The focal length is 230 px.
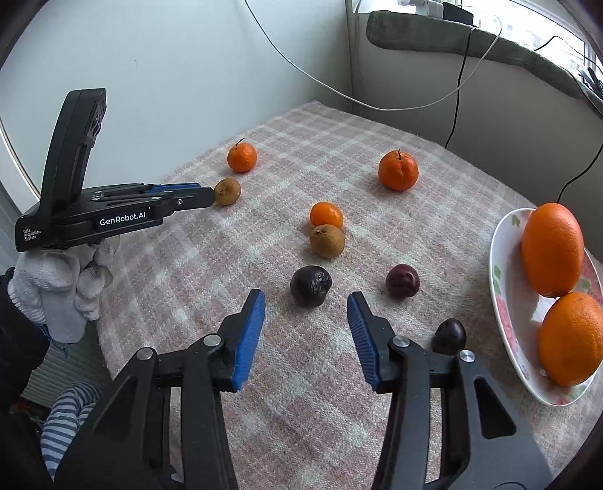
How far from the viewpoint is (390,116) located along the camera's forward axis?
42.0 centimetres

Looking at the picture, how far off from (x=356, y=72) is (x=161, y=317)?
557 millimetres

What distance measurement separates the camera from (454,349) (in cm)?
10.8

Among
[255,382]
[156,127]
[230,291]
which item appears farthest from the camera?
[156,127]

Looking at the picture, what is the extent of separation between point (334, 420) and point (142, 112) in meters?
0.38

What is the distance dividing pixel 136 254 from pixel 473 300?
31.4 cm

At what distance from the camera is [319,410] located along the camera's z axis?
0.357 feet

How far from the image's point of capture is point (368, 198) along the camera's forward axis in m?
0.21

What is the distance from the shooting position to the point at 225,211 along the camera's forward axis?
0.22 m

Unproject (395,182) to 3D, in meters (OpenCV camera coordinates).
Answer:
(0.088, -0.053, 0.205)

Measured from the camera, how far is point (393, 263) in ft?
0.55

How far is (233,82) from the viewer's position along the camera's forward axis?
0.28 m

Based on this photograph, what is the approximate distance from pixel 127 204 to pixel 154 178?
21.5cm

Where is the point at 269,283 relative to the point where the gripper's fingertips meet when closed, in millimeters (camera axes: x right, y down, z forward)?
(-26, -3, 39)

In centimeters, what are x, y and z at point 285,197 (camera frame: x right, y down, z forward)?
(-1.8, -4.0, 22.7)

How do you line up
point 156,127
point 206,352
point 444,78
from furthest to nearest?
point 444,78 > point 156,127 > point 206,352

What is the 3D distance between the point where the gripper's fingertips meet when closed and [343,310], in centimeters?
3.4

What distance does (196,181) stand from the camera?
10.45 inches

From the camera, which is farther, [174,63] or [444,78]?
[444,78]

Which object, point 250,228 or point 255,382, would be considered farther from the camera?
point 250,228

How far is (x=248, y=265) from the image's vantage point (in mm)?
181

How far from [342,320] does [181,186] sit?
0.606 feet

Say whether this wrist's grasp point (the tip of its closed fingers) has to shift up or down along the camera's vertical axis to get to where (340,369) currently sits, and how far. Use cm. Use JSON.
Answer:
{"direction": "down", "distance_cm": 4.3}

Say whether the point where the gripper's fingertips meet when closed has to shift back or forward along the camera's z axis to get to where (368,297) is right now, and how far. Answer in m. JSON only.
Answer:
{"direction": "forward", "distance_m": 0.024}

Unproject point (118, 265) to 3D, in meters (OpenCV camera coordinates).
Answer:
(-0.204, 0.031, 0.196)

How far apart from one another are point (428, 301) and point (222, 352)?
13.9cm

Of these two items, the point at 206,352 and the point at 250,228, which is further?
the point at 250,228
